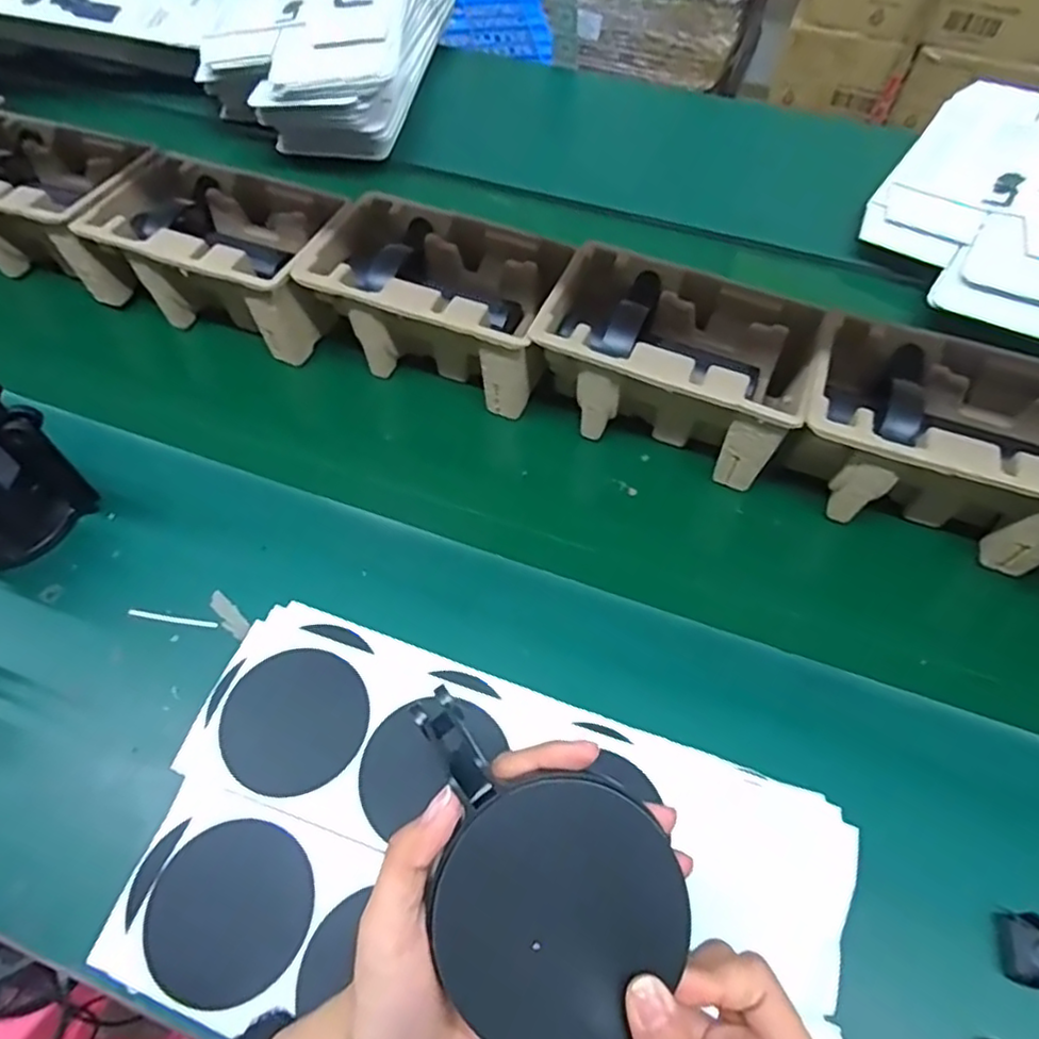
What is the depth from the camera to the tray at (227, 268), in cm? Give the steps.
Edges: (73, 233), (335, 313)
Real size across the view ≈ 27.4 cm
Apparent size = √((335 − 73)² + (313 − 233)²) = 274 px
Focal length ≈ 670 px
Depth = focal length × real size / apparent size = 670 × 27.4 / 274 = 67.0 cm
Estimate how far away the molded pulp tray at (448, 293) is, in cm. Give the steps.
Edges: (291, 270), (541, 350)
Real size across the view ≈ 25.0 cm
Apparent size = √((541 − 291)² + (350 − 270)²) = 262 px
Depth = focal length × real size / apparent size = 670 × 25.0 / 262 = 63.9 cm
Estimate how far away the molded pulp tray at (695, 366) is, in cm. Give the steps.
Edges: (529, 330), (805, 413)
Real size across the view ≈ 25.3 cm
Apparent size = √((805 − 529)² + (413 − 330)²) = 288 px
Depth = focal length × real size / apparent size = 670 × 25.3 / 288 = 58.9 cm
